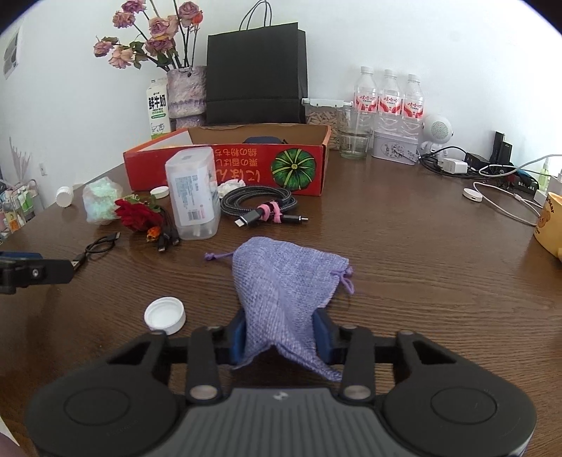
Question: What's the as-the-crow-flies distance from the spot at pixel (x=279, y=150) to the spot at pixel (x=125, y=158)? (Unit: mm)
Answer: 261 millimeters.

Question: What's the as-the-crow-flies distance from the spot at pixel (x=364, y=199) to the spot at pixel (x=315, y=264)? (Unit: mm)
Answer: 194 millimeters.

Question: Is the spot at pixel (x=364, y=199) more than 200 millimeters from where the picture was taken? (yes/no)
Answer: Yes.

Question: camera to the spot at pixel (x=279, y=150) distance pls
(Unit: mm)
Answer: 315 millimeters.

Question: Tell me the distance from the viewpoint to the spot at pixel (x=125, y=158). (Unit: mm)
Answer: 355 millimeters.

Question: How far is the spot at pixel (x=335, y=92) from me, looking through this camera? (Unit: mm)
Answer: 597 millimeters.

